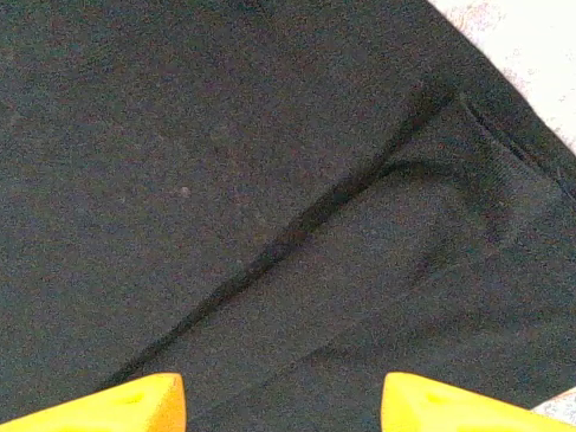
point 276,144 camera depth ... 17 centimeters.
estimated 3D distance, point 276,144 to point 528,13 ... 9 centimeters.
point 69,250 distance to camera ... 19 centimeters.
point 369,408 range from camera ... 19 centimeters.
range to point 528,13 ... 15 centimeters.
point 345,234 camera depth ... 17 centimeters.
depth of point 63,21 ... 17 centimeters.
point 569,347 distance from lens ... 17 centimeters.
